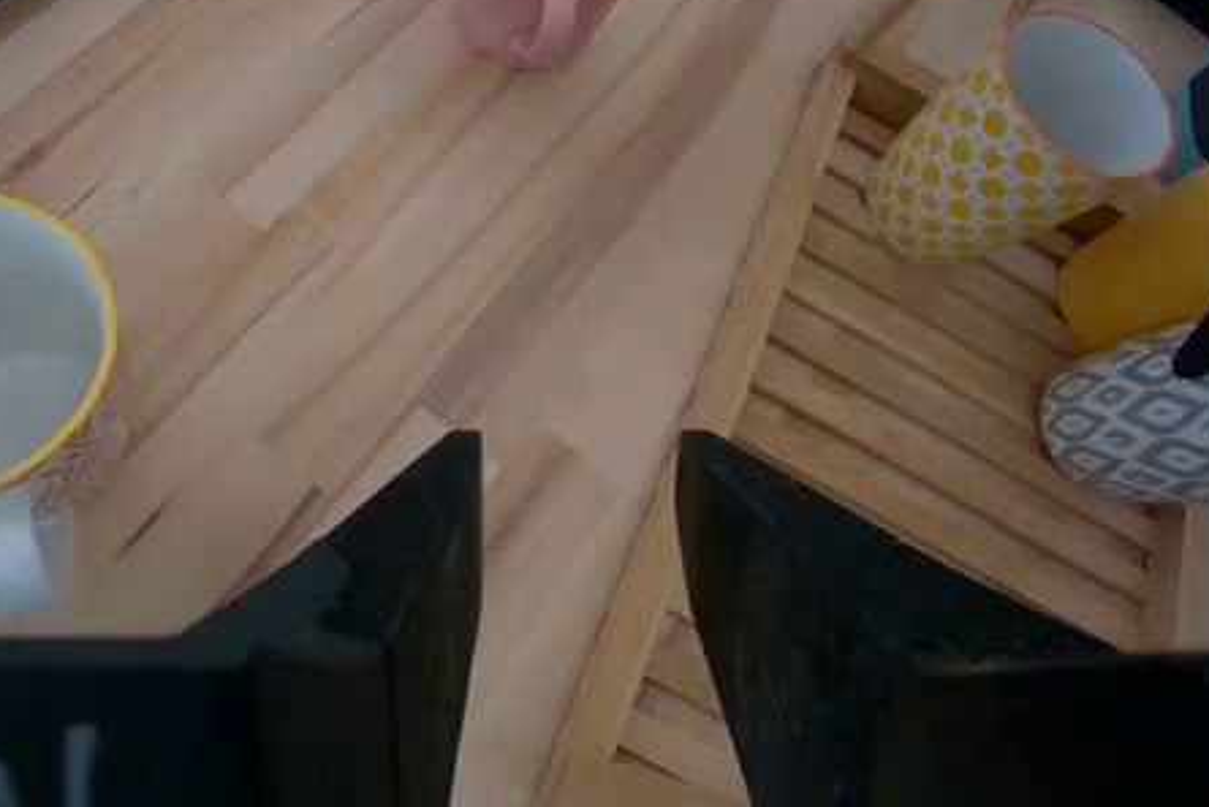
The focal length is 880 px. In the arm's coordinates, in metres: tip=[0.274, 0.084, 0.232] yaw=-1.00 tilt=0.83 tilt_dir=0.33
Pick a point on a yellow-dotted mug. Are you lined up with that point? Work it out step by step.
Yellow-dotted mug: pixel (1001, 139)
Spot straight below the gripper: (379, 660)
Offset right in the image ≈ 0.230 m
Offset up in the image ≈ 0.195 m
Image right, in the arm's axes = (cos(yaw), sin(yaw)) = (cos(-1.00), sin(-1.00)) = (0.540, -0.841)
Image up, in the arm's axes = (-sin(yaw), cos(yaw)) = (0.841, 0.540)
Move = offset right × image right + offset up × image up = 0.230 × (0.540, -0.841) + 0.195 × (0.841, 0.540) = (0.288, -0.088) m
Goal = tip + move = (0.274, 0.084) + (0.288, -0.088) = (0.562, -0.004) m
Length of the move = √(0.288² + (-0.088)²) = 0.301 m
Lined up (within 0.02 m)? 0.301 ≥ 0.02, so no
